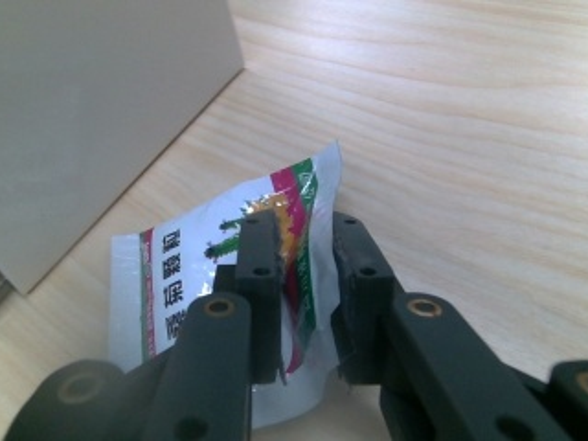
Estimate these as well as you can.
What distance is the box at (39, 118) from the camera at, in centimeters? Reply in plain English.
The distance between the lens and the box at (39, 118) is 10.9 cm.

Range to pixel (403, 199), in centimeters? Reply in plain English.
In this image, the depth of pixel (403, 199) is roughly 13.5 cm.

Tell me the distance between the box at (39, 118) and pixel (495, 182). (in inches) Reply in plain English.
A straight line from the box at (39, 118) to pixel (495, 182) would be 5.5 in long.

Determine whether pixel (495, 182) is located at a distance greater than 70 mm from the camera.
yes

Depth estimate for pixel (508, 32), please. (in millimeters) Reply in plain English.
In this image, the depth of pixel (508, 32) is roughly 167 mm.

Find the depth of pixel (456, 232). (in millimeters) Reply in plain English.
The depth of pixel (456, 232) is 126 mm.

